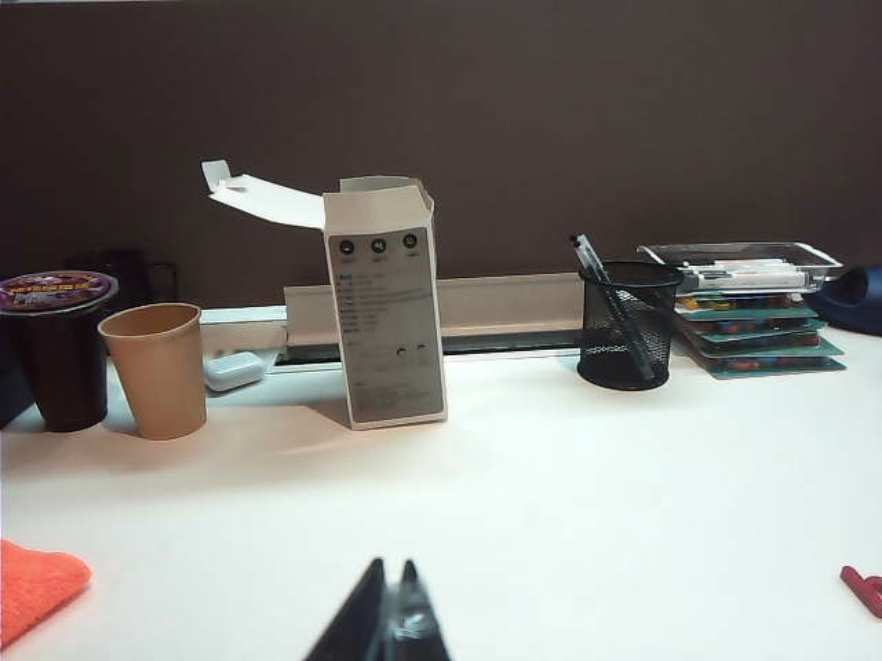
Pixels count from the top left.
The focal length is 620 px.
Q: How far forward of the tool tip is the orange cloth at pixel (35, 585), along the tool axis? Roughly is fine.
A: 16 cm.
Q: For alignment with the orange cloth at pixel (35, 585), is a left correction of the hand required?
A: Yes.
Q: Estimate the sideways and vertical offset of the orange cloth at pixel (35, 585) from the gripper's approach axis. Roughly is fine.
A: Left by 21 cm and down by 20 cm.
